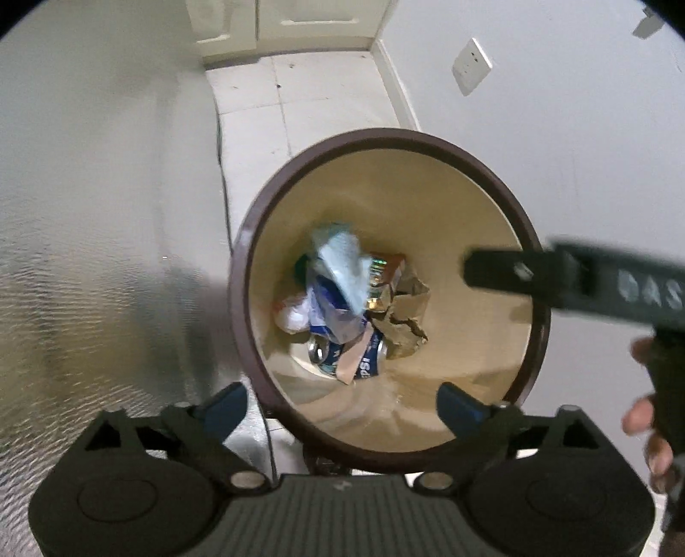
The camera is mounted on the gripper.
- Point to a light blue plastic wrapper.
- (343, 266)
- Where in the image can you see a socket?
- (473, 64)
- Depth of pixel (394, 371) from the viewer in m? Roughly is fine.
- 0.42m
